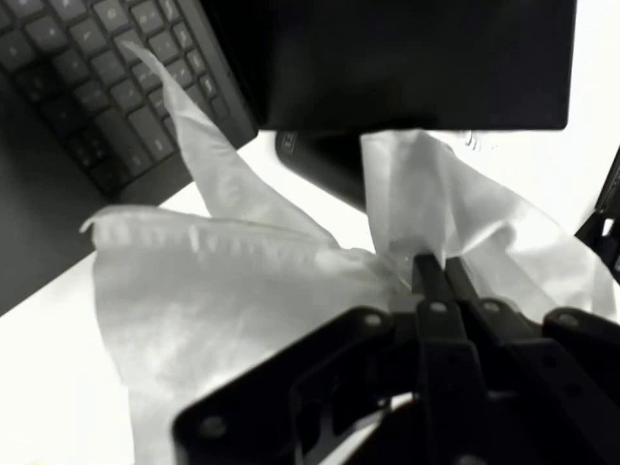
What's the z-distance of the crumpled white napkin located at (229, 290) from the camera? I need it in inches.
around 6.8in
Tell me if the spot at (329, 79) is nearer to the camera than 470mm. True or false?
true
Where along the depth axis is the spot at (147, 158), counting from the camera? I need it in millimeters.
around 341mm
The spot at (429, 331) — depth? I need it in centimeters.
around 11.3cm
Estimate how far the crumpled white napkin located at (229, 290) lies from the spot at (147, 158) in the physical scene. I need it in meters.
around 0.202m
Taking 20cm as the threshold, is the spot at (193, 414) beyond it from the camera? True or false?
false
